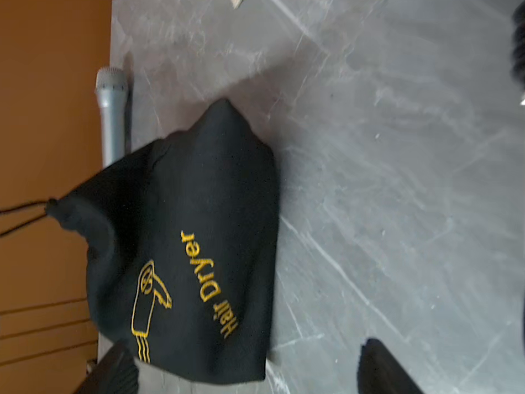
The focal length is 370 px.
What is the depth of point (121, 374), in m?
0.088
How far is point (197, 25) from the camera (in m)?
0.401
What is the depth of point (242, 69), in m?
0.331
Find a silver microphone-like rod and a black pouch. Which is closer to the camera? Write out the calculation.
Silver microphone-like rod: pixel (112, 85), depth ≈ 53.1 cm
Black pouch: pixel (175, 216), depth ≈ 25.6 cm
Compare the depths: 25.6 < 53.1
Answer: black pouch
